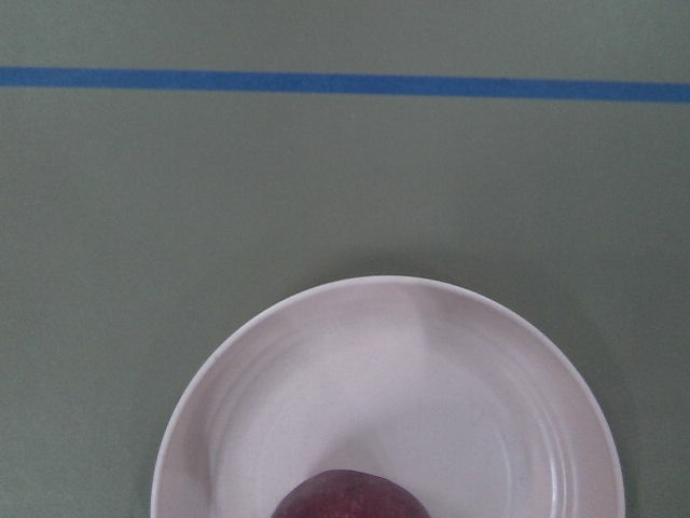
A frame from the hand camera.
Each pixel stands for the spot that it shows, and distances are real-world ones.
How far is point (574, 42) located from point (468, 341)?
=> 15 centimetres.
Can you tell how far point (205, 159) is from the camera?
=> 23 centimetres.
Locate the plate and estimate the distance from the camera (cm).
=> (508, 410), 22 centimetres
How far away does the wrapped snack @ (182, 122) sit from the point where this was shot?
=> Wrapped snack not visible.
